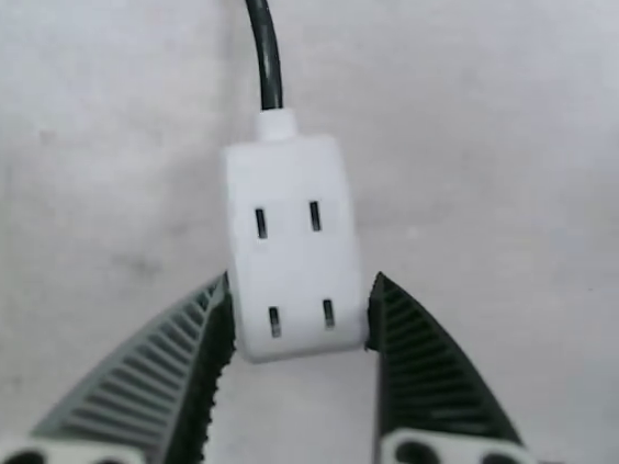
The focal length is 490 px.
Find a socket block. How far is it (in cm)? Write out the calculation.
Position in the image: (290, 223)
Edges: (279, 138), (305, 354)
Apparent size = √((305 - 279)² + (354 - 138)²) = 218 px
Real size ≈ 4.7 cm
Distance = focal length · real size / apparent size = 490 · 4.7 / 218 = 10.6 cm
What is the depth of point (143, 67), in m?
0.14
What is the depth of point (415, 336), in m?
0.10
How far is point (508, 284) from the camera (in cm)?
15.5
